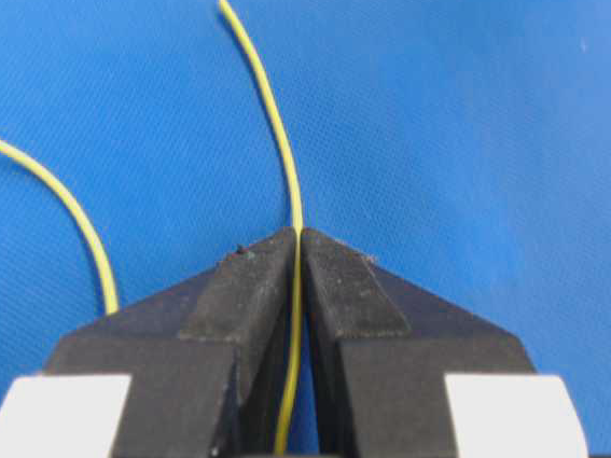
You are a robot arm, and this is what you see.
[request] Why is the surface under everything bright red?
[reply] It's actually blue, not red
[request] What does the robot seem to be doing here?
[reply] Gripping a thin yellow strand
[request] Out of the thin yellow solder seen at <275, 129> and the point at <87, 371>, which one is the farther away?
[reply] thin yellow solder seen at <275, 129>
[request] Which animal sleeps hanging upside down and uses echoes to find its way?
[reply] A bat
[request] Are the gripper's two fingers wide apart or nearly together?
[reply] Nearly together
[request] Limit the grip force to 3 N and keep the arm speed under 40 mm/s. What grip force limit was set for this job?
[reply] The grip force limit is 3 N.
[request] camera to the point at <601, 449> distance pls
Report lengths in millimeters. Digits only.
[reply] 139
